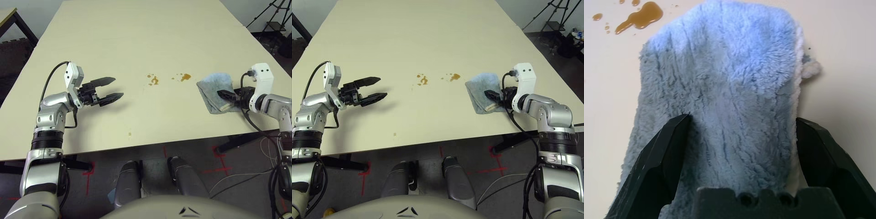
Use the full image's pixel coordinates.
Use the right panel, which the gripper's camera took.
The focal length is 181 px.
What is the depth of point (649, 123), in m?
0.128
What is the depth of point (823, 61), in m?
0.144
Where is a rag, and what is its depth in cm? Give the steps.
Location: (721, 91)
Endpoints: (638, 99), (795, 125)
Size in pixels = √((795 - 638)² + (125 - 99)²) = 159 px
Actual size ≈ 11.2 cm
Distance = focal length × actual size / size in pixels = 181 × 11.2 / 159 = 12.7 cm
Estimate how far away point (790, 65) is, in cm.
11.5
